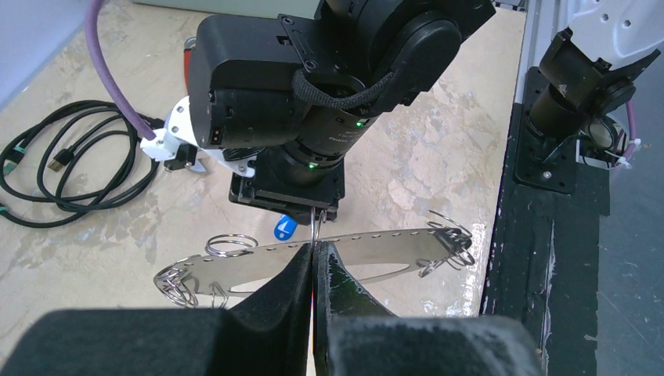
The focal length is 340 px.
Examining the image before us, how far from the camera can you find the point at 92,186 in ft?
1.418

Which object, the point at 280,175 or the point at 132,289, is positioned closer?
the point at 280,175

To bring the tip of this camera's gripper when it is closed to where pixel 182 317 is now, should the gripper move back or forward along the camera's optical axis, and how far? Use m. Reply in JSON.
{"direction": "back", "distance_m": 0.115}

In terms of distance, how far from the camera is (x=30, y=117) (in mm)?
486

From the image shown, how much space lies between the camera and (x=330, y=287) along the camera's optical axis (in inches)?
3.69

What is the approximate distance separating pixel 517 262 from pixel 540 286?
3.3cm

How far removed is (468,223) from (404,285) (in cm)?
11.0

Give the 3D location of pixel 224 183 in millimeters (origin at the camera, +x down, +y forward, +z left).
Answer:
(-9, 430, 145)

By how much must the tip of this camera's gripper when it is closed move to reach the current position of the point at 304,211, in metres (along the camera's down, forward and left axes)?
(-0.005, 0.169, 0.023)

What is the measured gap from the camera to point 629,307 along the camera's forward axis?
0.351 metres

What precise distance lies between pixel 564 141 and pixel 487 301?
0.225 metres

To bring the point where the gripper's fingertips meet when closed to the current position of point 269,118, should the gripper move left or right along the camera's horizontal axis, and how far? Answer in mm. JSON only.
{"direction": "left", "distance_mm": 29}

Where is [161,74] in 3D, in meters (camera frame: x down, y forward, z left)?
(-0.180, 0.516, 0.272)

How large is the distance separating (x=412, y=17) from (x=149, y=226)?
1.262ft

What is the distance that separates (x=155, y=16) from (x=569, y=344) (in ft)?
2.472

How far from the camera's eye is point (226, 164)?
0.881 feet

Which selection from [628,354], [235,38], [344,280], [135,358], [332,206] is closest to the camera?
[135,358]

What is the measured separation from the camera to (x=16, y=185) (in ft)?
1.426

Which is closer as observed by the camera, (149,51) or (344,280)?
(344,280)

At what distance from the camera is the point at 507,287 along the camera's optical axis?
0.367 metres

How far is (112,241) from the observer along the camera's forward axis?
399 millimetres

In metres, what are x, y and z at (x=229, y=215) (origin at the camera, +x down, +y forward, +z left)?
(0.030, 0.411, 0.133)

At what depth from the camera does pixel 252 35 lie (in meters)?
0.167

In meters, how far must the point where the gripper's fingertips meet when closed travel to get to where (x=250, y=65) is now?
0.091

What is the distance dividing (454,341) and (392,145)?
16.97 inches

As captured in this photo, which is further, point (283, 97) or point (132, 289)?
point (132, 289)

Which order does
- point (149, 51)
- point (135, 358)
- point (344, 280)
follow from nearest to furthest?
point (135, 358) < point (344, 280) < point (149, 51)
